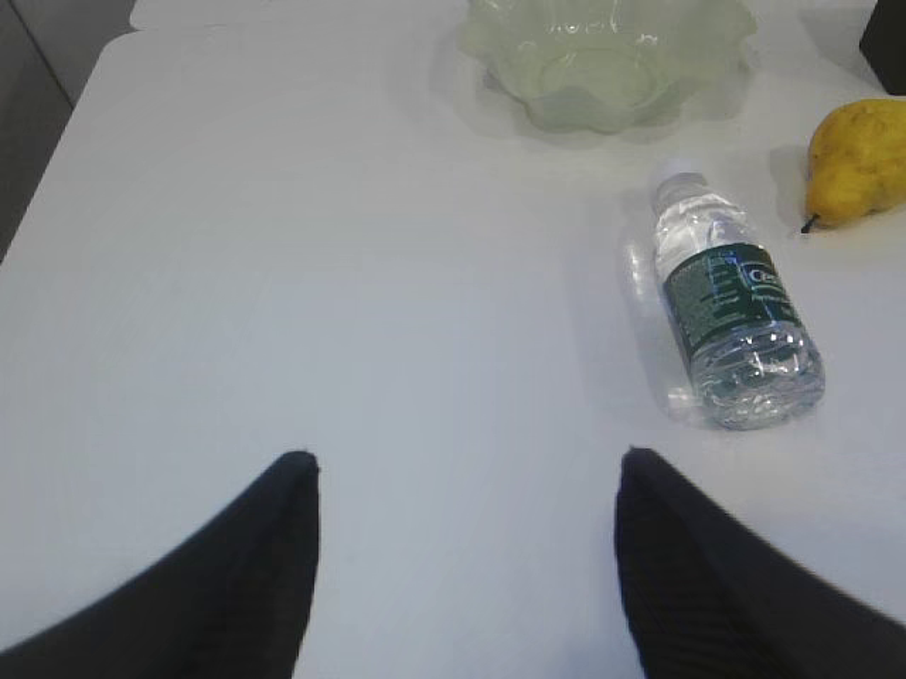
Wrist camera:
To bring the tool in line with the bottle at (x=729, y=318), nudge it right.
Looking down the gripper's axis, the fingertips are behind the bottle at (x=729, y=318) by 0.226 m.
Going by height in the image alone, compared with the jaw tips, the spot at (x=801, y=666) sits lower.
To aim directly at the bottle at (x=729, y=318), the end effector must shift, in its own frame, down.
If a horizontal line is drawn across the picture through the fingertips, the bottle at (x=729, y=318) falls above it.
